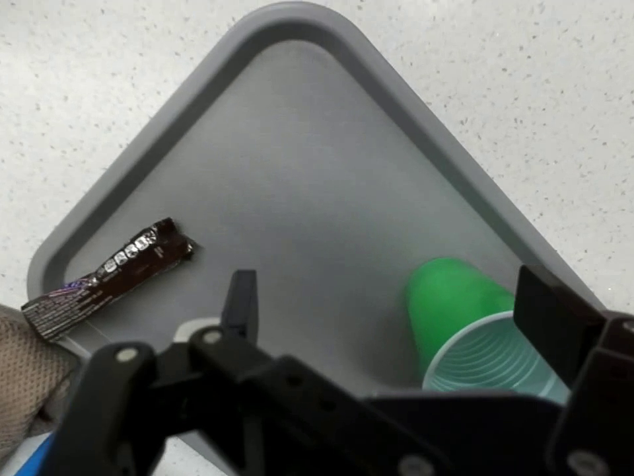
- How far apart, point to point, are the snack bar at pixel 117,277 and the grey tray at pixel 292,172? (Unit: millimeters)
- About 138 millimetres
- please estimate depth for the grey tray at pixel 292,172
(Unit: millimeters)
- About 330 millimetres
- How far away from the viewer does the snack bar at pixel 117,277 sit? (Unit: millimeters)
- About 319 millimetres
